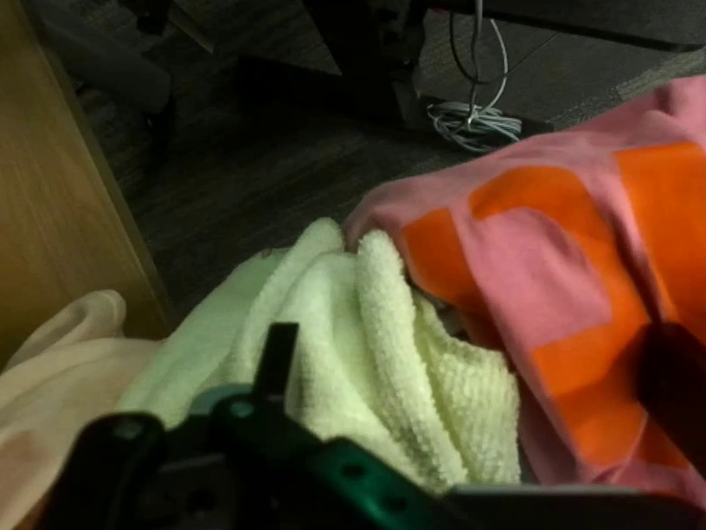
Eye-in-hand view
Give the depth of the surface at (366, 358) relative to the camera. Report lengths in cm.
About 15.7 centimeters

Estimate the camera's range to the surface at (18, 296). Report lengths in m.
About 0.536 meters

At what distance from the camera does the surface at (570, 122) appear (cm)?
About 117.7 centimeters

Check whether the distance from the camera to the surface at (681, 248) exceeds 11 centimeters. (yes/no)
Yes

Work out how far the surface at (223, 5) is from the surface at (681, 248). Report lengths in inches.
About 50.7 inches

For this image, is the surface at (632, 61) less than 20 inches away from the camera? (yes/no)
No

